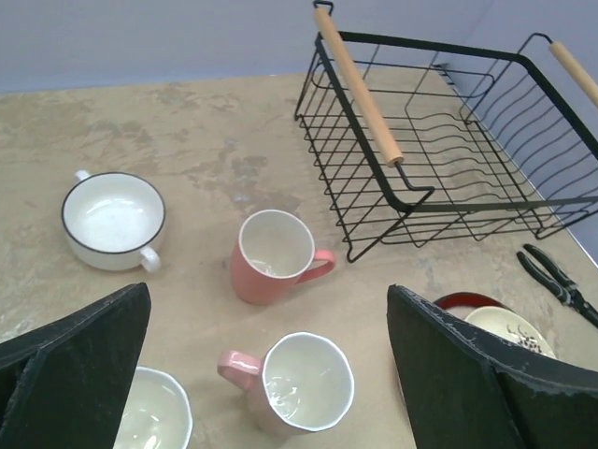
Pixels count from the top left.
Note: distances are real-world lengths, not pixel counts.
(1) Compute the norm of the vector from the point at (7, 416) to the point at (57, 175). A rough figure will do.
Solution: 50 centimetres.
(2) Give the depth of the point at (389, 218) relative to the camera. A rough figure will do.
Solution: 63 centimetres.
(3) Depth of the point at (57, 175) from the viewer? A rough figure will do.
Solution: 49 centimetres.
(4) Which is the more faraway one, the point at (7, 416) or the point at (385, 216)?
Solution: The point at (385, 216).
(5) Which is the closer of the two, the point at (196, 414) or the point at (355, 369)?
Solution: The point at (196, 414).
(6) I'd like the distance from the camera to the point at (171, 181). A rough figure will do.
Solution: 54 centimetres.
